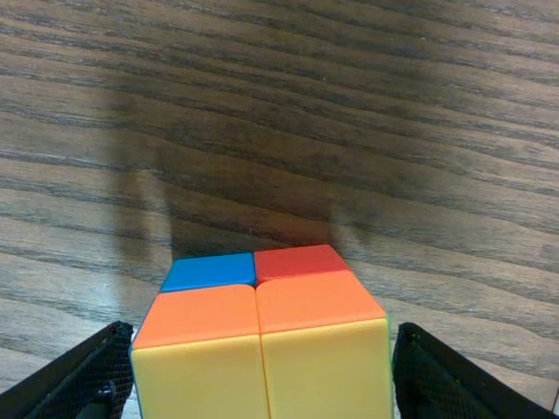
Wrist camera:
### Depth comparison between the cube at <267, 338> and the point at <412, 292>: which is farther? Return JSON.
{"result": "point at <412, 292>"}

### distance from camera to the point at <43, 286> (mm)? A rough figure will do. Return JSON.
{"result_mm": 113}

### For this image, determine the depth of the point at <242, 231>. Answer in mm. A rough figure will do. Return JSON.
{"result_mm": 117}

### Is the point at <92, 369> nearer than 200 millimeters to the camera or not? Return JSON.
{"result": true}

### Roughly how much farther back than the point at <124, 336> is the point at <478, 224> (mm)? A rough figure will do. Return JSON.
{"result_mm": 35}

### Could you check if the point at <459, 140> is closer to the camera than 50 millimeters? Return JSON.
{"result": false}

